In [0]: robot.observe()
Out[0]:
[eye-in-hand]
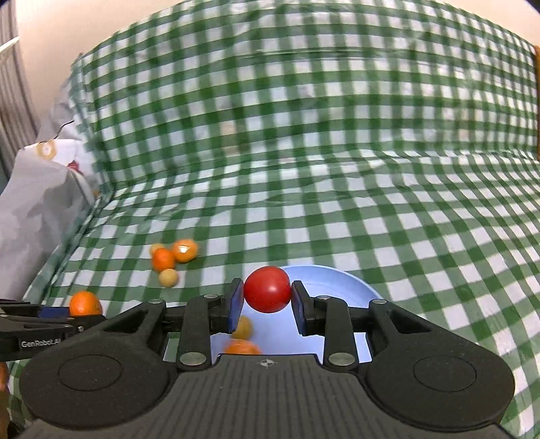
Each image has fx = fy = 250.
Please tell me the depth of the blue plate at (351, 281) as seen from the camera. ~275 millimetres
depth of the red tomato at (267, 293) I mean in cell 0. ~134 millimetres
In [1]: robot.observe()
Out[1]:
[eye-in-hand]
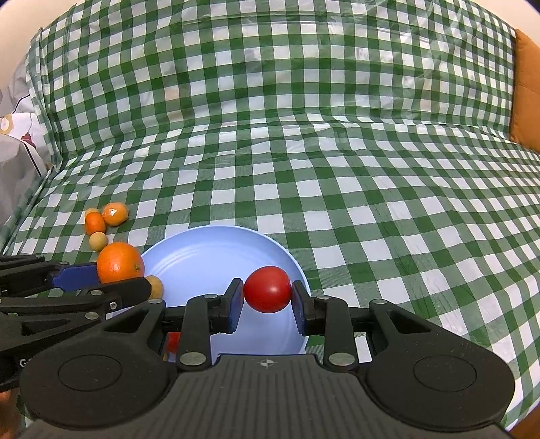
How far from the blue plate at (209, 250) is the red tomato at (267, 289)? ~162 millimetres
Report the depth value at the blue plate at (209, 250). ~283 millimetres
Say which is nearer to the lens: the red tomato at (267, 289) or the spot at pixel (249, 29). the red tomato at (267, 289)
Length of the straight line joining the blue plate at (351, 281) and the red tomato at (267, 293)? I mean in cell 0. ~172 millimetres
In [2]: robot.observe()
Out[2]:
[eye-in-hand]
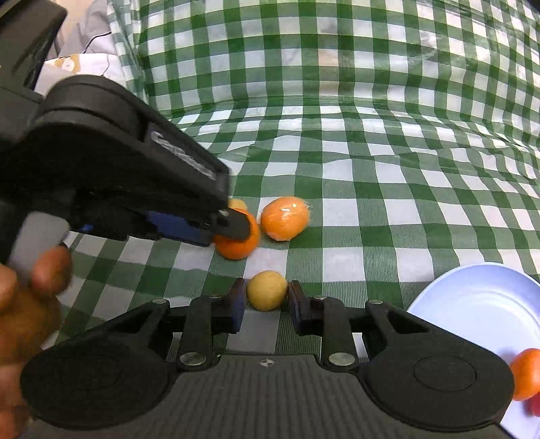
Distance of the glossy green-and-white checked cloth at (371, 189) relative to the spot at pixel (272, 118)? ~205 millimetres
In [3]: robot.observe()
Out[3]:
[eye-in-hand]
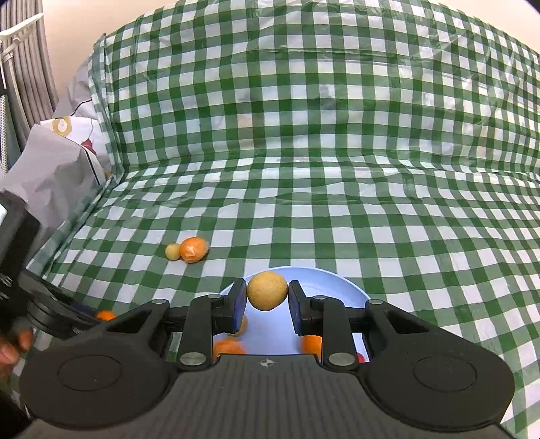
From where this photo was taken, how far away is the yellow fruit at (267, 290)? ~135 millimetres
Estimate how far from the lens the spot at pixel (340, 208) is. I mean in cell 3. ~407 millimetres
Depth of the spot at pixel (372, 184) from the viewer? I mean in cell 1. ~355 millimetres
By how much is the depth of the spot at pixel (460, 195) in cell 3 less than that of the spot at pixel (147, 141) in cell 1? 80 millimetres
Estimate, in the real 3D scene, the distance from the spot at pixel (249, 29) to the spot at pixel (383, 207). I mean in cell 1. ~441 millimetres
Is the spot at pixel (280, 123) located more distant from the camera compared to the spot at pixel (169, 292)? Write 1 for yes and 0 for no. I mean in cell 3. 1
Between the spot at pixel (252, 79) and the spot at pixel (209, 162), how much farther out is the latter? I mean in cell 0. ~92 millimetres
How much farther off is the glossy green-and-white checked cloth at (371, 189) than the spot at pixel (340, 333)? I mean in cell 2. ~169 millimetres
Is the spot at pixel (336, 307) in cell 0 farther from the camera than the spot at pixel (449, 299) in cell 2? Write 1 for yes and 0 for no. 0
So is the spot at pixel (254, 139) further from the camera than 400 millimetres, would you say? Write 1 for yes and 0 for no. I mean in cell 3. 1
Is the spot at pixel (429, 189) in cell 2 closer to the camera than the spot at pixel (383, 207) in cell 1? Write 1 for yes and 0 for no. 1
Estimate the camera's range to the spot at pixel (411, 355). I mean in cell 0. ~52 millimetres
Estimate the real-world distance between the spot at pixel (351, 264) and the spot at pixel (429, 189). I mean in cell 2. ~136 millimetres
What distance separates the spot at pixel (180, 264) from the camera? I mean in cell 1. ~272 millimetres
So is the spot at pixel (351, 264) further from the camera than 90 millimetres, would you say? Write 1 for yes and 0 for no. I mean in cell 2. 1
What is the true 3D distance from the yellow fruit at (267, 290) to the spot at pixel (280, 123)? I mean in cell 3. ~470 millimetres
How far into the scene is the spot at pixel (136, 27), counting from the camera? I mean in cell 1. ~367 millimetres
